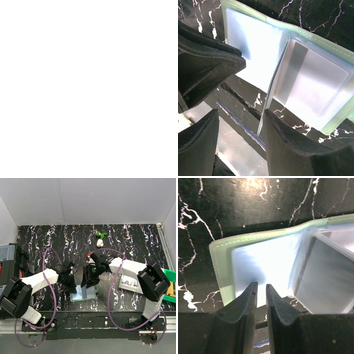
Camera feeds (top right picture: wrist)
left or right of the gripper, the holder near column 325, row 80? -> Pretty sure it's right.
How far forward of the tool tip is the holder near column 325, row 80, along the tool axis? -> That'd be 2.2 centimetres.
